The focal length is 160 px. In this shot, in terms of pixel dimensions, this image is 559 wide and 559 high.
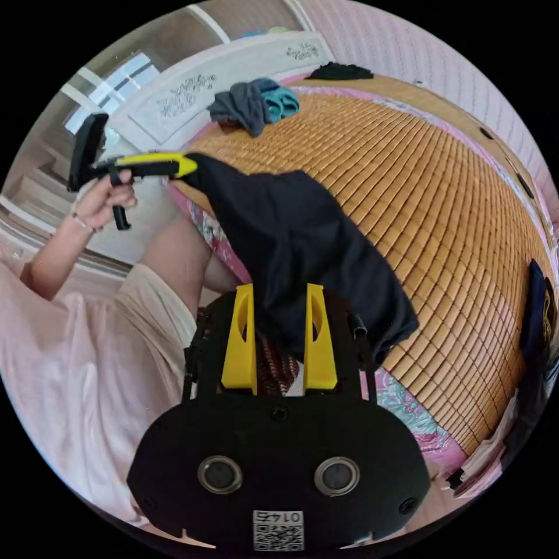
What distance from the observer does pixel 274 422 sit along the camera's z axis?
0.136 feet

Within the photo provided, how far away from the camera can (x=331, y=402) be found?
0.151 feet

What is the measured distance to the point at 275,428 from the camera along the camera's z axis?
4.0 cm

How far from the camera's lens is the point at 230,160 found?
0.462 metres

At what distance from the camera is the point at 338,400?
1.84 inches

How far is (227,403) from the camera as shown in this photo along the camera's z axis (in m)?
0.046

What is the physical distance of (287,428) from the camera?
40mm

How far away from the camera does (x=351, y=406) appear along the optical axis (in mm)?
44

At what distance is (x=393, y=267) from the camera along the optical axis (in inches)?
9.87
